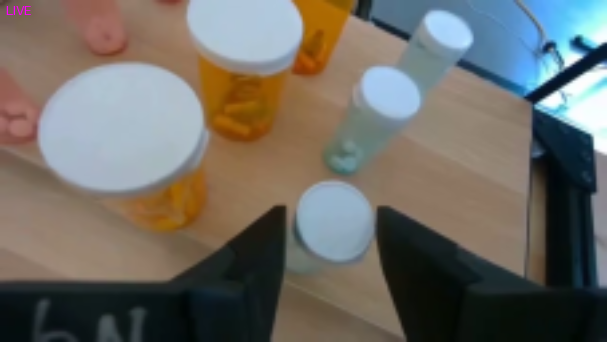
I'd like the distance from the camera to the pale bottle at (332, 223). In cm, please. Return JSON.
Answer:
{"estimate_cm": 10.3}
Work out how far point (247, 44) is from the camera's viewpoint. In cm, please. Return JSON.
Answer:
{"estimate_cm": 11.5}
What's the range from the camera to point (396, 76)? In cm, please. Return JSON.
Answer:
{"estimate_cm": 12.9}
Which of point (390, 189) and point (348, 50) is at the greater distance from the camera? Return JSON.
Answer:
{"estimate": "point (348, 50)"}
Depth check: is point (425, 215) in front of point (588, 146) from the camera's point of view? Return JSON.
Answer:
{"estimate": true}
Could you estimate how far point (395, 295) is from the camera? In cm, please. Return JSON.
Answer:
{"estimate_cm": 9.4}
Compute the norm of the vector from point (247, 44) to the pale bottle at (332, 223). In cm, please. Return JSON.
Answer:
{"estimate_cm": 7.3}
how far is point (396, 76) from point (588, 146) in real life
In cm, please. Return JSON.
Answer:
{"estimate_cm": 23.5}
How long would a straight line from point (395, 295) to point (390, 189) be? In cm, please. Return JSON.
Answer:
{"estimate_cm": 8.9}
